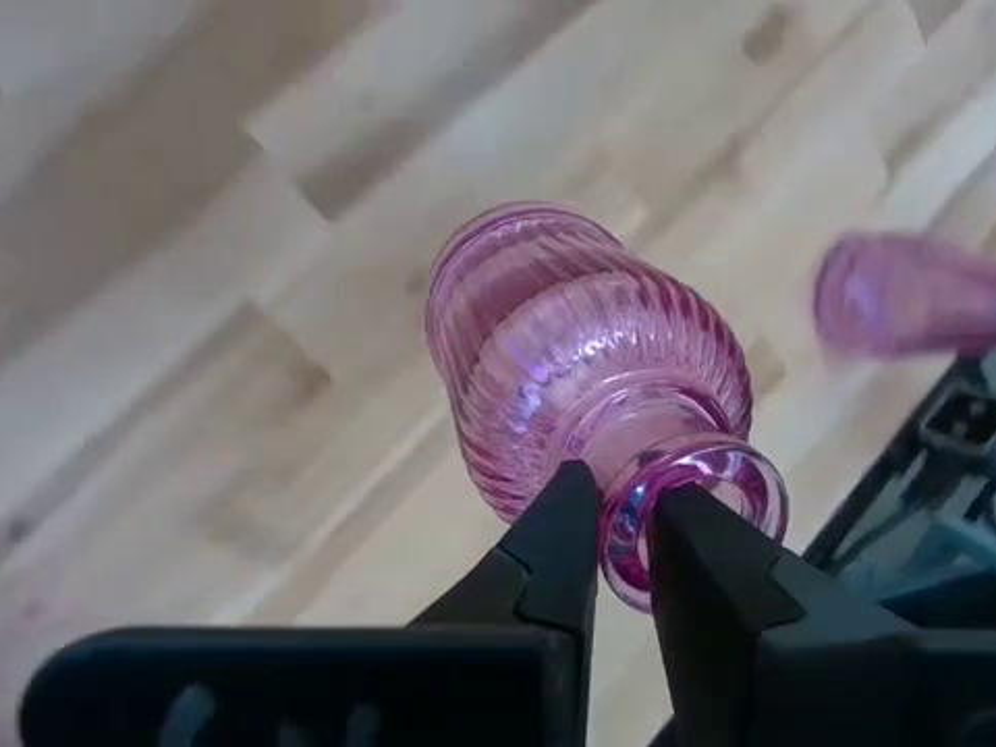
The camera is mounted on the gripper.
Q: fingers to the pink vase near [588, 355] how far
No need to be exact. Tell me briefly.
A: approx 26 mm
